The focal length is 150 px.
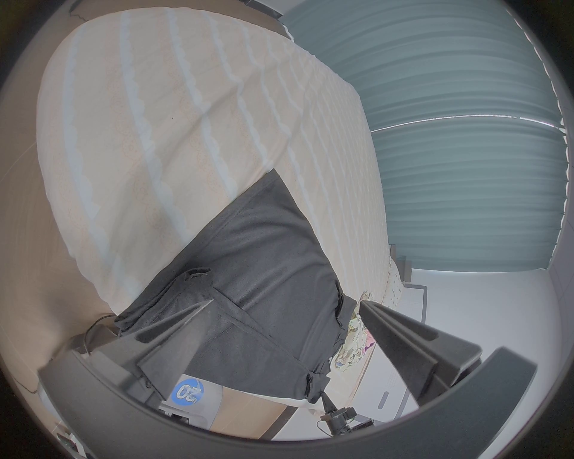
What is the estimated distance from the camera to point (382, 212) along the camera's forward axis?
109.7cm

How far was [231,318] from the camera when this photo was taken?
0.18m

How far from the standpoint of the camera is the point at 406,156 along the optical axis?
3.797 feet

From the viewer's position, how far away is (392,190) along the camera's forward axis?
1.42 m

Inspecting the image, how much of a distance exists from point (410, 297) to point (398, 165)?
1.42m

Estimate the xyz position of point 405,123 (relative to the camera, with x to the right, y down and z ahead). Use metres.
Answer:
(1.078, -0.950, 0.997)

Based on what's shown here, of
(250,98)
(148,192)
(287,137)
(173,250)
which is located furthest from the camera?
(287,137)

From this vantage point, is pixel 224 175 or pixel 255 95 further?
pixel 255 95

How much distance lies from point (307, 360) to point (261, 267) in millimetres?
316

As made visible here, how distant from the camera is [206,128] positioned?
0.16 m

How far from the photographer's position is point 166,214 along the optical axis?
13.3 centimetres

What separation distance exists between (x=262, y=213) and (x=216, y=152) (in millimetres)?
101

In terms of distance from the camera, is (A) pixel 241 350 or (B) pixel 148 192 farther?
(A) pixel 241 350

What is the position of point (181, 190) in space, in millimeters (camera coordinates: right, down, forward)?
(-111, -41, 144)

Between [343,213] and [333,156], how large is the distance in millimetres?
176

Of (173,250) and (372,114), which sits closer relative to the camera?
(173,250)

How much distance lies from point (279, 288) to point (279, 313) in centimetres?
4.9

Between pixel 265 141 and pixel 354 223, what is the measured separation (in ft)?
1.43

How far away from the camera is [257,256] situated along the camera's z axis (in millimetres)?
215

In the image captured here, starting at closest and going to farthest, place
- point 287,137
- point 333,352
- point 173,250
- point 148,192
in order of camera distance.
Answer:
point 148,192
point 173,250
point 287,137
point 333,352

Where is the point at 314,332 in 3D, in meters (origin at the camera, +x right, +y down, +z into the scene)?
(0.072, 0.258, 0.341)

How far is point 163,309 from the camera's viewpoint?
122mm

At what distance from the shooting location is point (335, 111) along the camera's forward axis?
473mm
